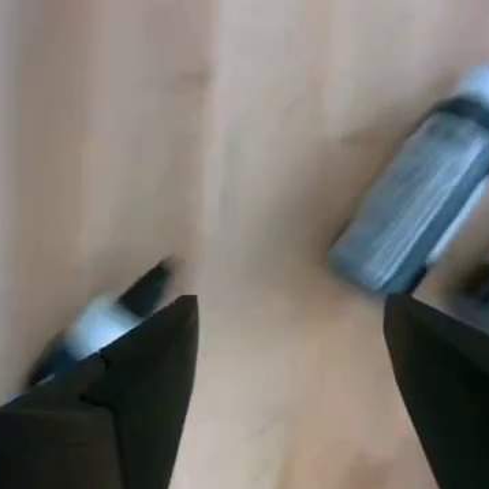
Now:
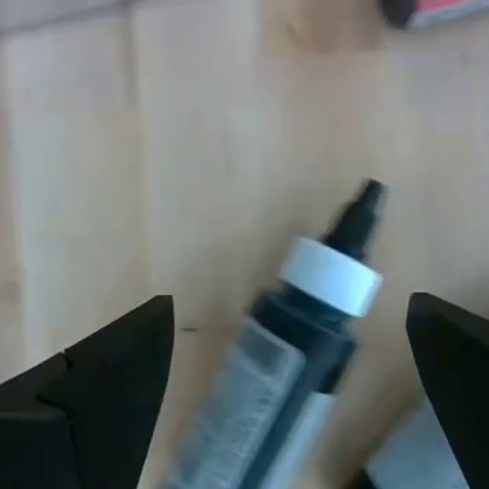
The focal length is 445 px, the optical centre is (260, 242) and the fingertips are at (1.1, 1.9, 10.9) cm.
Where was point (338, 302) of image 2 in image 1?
out of view
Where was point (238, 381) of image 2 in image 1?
[428, 159]
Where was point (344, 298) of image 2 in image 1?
out of view
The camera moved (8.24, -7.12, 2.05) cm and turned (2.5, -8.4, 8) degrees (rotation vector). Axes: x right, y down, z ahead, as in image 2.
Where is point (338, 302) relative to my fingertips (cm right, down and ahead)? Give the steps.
In image 1: out of view, so can't triangulate
Depth by eye ≈ 12.4 cm
Right of the camera = (x − centre x) × depth ÷ focal length = (338 − 260) × 12.4 ÷ 445 = 2.2 cm
Down from the camera = (y − centre y) × depth ÷ focal length = (302 − 242) × 12.4 ÷ 445 = 1.7 cm
From the fingertips = (right, down, depth) − fingertips = (2.2, 1.7, 12.4) − (1.1, 1.9, 10.9) = (1.1, -0.2, 1.5) cm
If I closed now, would that point be between the fingertips? maybe
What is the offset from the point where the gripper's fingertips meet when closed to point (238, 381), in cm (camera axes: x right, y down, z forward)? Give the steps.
In image 1: (428, 159)
Lens distortion: small
With the camera's turn undone = (428, 159) rotated by (-2.5, 8.4, -8) degrees = (492, 145)
Disparity in x = 492 − 238 = 254 px
Pixels from centre = 492 − 260 = 232 px
Depth = (focal length × move right − pixels from centre × move ahead) ÷ disparity = (445 × 8.24 − 232 × 2.05) ÷ 254 = (3666.8 − 475.6) ÷ 254 = 3191.2 ÷ 254 = 12.6 cm
Right of the camera = (x − centre x) × depth ÷ focal length = (238 − 260) × 12.6 ÷ 445 = -0.6 cm
Down from the camera = (y − centre y) × depth ÷ focal length = (381 − 242) × 12.6 ÷ 445 = 3.9 cm
From the fingertips = (right, down, depth) − fingertips = (-0.6, 3.9, 12.6) − (1.1, 1.9, 10.9) = (-1.7, 2.0, 1.7) cm
If I closed now, would that point be between the fingertips? no
